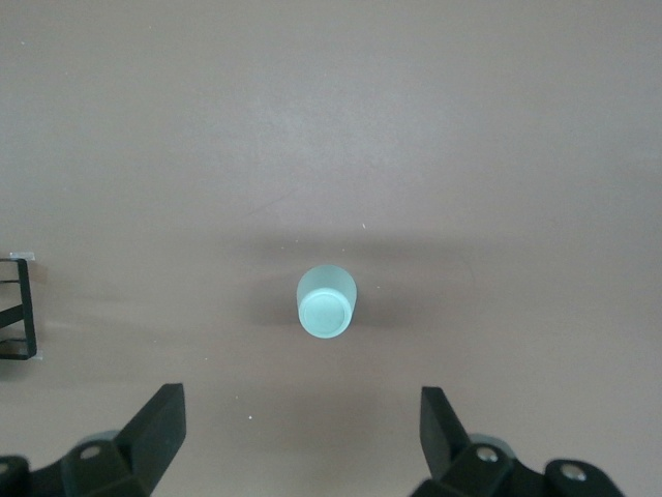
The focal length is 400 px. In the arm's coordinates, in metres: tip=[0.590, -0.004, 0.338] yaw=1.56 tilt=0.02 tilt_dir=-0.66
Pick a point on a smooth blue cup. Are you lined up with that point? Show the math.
Smooth blue cup: pixel (327, 289)
Where the gripper would land: (325, 261)
Offset right in the image ≈ 0.003 m
Offset up in the image ≈ -0.017 m
Image right, in the arm's axes = (cos(yaw), sin(yaw)) = (cos(1.56), sin(1.56)) = (0.011, 1.000)
Image up, in the arm's axes = (-sin(yaw), cos(yaw)) = (-1.000, 0.011)
Move = offset right × image right + offset up × image up = 0.003 × (0.011, 1.000) + (-0.017) × (-1.000, 0.011) = (0.017, 0.003) m
New position = tip + move = (0.590, -0.004) + (0.017, 0.003) = (0.607, -0.001) m
Distance to move = √(0.017² + 0.003²) = 0.017 m
Lined up (within 0.02 m)? 0.017 < 0.02, so yes
